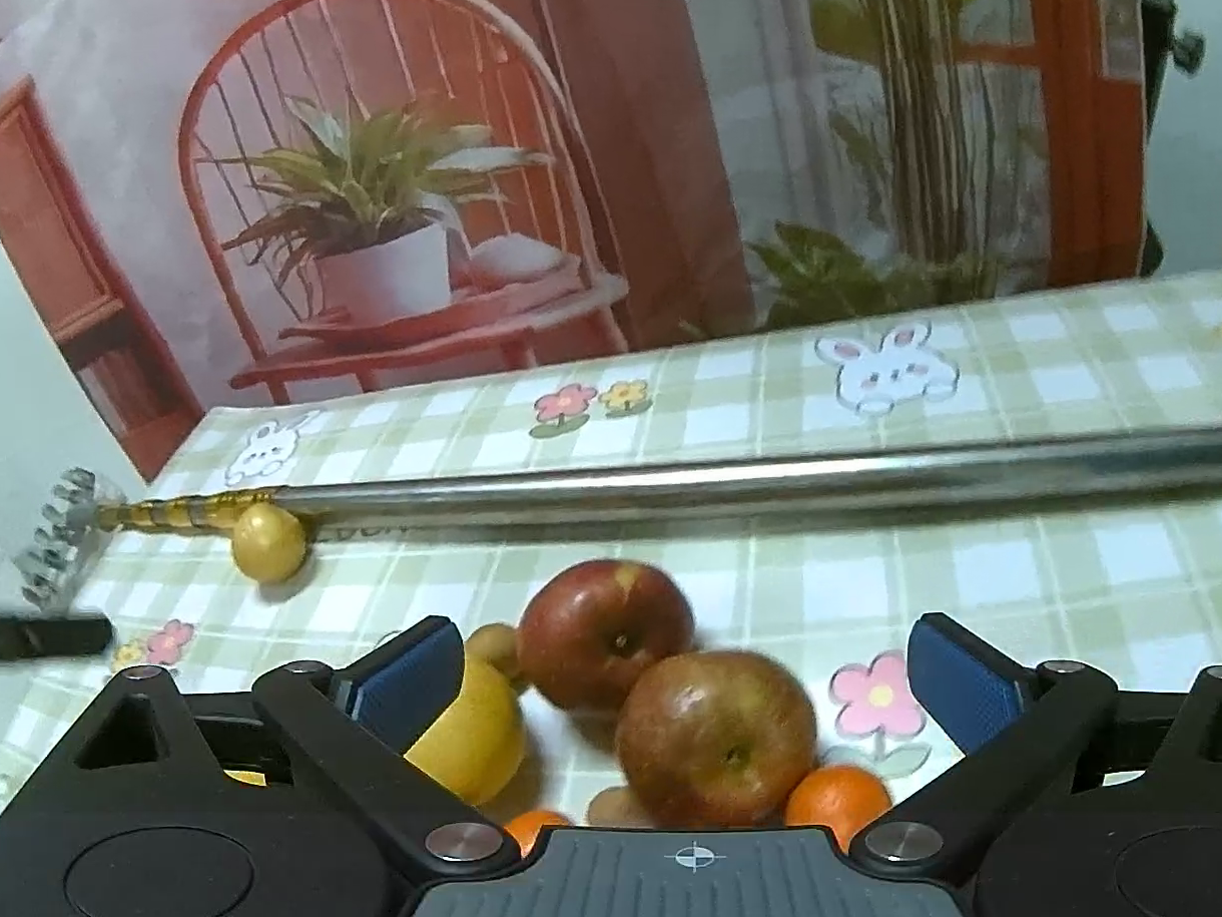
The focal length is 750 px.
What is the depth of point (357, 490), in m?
0.399
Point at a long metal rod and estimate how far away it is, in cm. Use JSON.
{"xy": [1079, 467], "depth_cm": 30.1}
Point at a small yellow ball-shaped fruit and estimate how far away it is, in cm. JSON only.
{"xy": [266, 540], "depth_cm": 36.9}
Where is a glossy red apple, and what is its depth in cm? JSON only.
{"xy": [600, 621], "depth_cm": 26.3}
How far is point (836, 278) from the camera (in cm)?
66.4
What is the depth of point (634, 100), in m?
0.564
